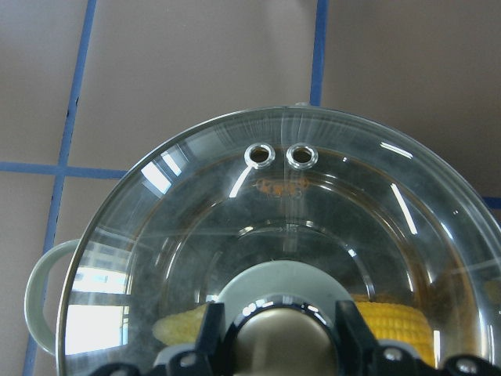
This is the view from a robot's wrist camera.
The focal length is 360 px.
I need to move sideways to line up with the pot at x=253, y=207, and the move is 1.2 cm left.
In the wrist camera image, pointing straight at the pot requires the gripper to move up.
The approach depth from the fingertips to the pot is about 6.1 cm.
